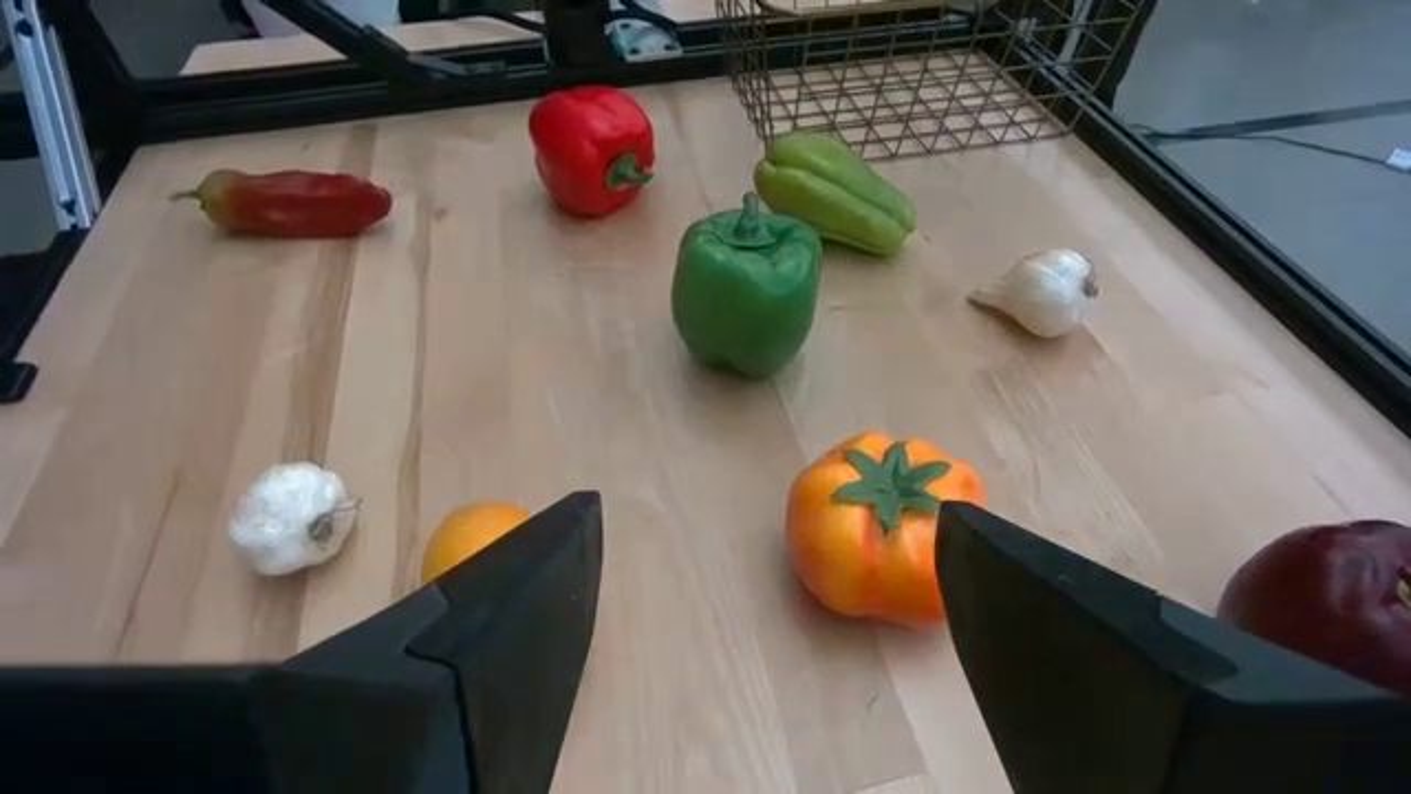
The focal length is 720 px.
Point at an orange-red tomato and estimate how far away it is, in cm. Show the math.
Position in the image: (869, 492)
Edge pixels: (847, 614), (906, 439)
Size in the image = sqrt((906 - 847)**2 + (614 - 439)**2) = 185 px
Real size ~ 7.3 cm
Distance from the camera = focal length * real size / size in the image = 720 * 7.3 / 185 = 28.4 cm
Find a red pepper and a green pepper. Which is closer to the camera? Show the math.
Red pepper: at (589, 124), depth ~ 44.6 cm
Green pepper: at (752, 252), depth ~ 34.2 cm
Comparison: 34.2 < 44.6
Closer: green pepper
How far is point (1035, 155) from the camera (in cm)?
53.7
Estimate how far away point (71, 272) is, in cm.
45.7
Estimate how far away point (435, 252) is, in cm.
46.7
